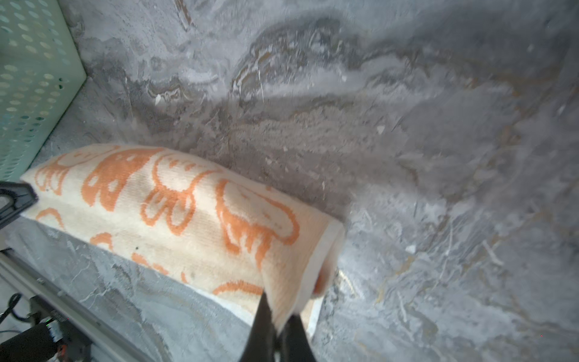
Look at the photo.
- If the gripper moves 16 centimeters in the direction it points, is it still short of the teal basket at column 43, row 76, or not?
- Yes.
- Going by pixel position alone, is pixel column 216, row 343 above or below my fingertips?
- Below.
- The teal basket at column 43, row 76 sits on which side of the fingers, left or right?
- Left.
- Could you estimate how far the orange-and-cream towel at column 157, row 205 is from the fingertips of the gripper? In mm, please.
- 93 millimeters.
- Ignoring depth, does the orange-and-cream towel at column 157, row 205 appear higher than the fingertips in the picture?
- Yes.
